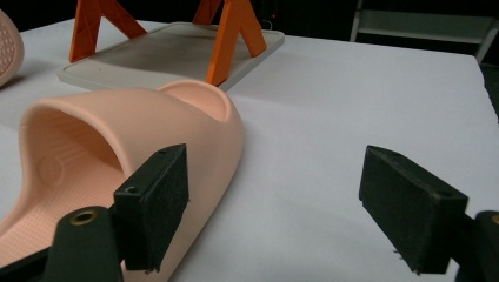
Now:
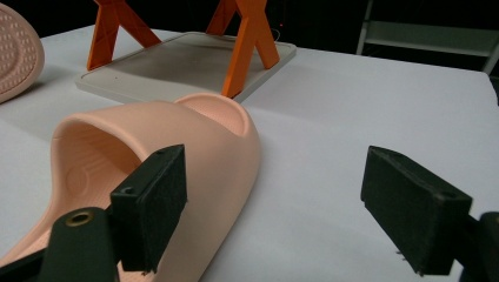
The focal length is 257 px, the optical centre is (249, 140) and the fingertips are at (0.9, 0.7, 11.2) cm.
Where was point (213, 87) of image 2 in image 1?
[198, 76]
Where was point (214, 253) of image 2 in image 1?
[194, 237]
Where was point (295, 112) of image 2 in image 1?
[282, 99]
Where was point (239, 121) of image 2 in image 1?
[221, 108]
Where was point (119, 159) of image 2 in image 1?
[96, 148]
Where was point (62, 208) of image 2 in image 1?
[35, 198]
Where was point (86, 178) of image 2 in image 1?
[61, 167]
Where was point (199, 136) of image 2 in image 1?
[178, 123]
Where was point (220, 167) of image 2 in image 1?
[198, 152]
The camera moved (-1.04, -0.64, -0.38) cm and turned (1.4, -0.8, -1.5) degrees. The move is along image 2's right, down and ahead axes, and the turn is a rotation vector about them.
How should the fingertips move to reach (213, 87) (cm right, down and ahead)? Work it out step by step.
Same point in image 1: (198, 76)
Lens distortion: small
With the camera's turn undone = (198, 76) rotated by (-1.4, 0.8, 1.5) degrees = (204, 82)
Parallax in x = 204 - 213 = -9 px, too small to triangulate
Depth by eye ≈ 31.6 cm
Right of the camera = (x - centre x) * depth / focal length = (213 - 249) * 31.6 / 257 = -4.4 cm
Down from the camera = (y - centre y) * depth / focal length = (87 - 140) * 31.6 / 257 = -6.5 cm
Offset = (right, down, depth) - fingertips = (-4.4, -6.5, 31.6) - (0.9, 0.7, 11.2) = (-5.3, -7.2, 20.4) cm
Between the fingers? no
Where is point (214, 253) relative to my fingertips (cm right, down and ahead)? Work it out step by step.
Same point in image 1: (194, 237)
Lens distortion: small
With the camera's turn undone = (194, 237) rotated by (-1.4, 0.8, 1.5) degrees = (195, 242)
Parallax in x = 195 - 214 = -19 px
Pixels from centre = 195 - 249 = -54 px
Depth = (focal length * move right - pixels from centre * move ahead) / parallax = (257 * (-1.04) - (-54) * (-0.38)) / (-19) = (-267.28 - 20.52) / (-19) = -287.8 / (-19) = 15.1 cm
Right of the camera = (x - centre x) * depth / focal length = (214 - 249) * 15.1 / 257 = -2.1 cm
Down from the camera = (y - centre y) * depth / focal length = (253 - 140) * 15.1 / 257 = 6.6 cm
Offset = (right, down, depth) - fingertips = (-2.1, 6.6, 15.1) - (0.9, 0.7, 11.2) = (-3.0, 5.9, 3.9) cm
Between the fingers? no
